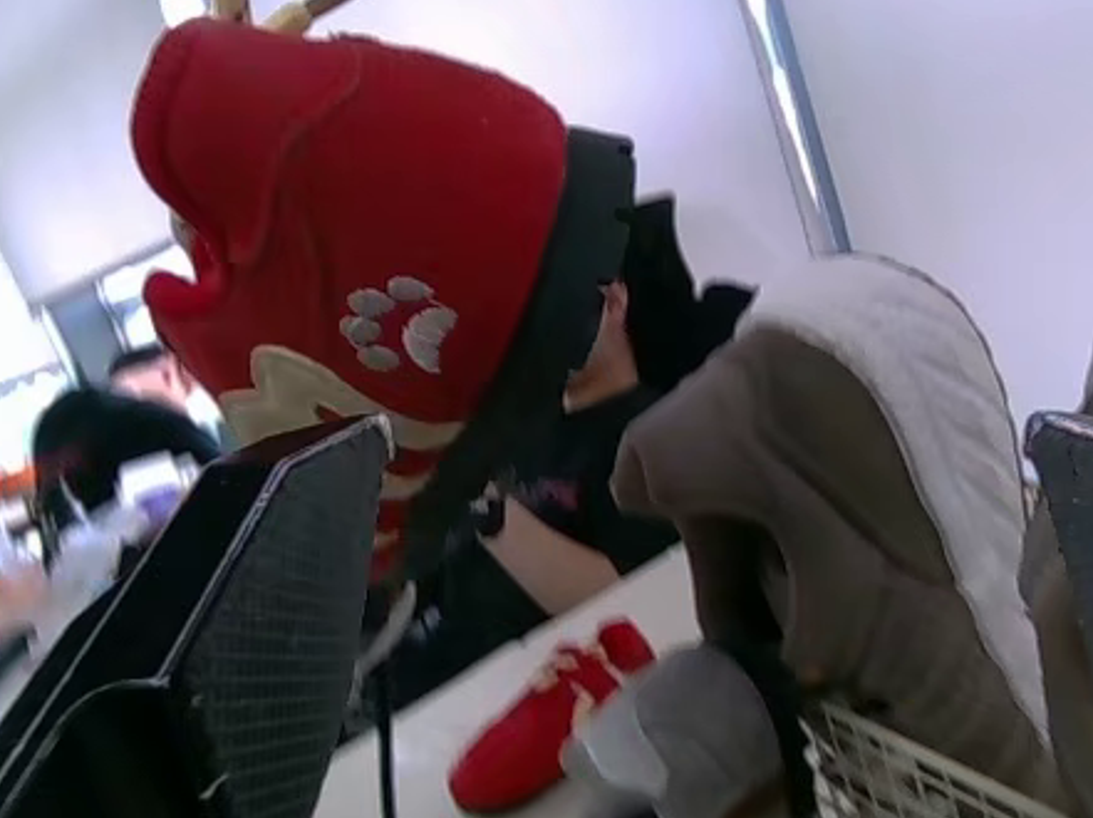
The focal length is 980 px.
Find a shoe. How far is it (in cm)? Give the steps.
Position in the image: (506, 767)
Opposite edges: (469, 812), (635, 628)
Size in the image = √((635 − 469)² + (812 − 628)²) = 248 px
Real size ≈ 16.2 cm
Distance from the camera = focal length × real size / size in the image = 980 × 16.2 / 248 = 64.0 cm
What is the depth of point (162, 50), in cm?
16.7
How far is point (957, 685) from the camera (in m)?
0.30
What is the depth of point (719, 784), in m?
0.28
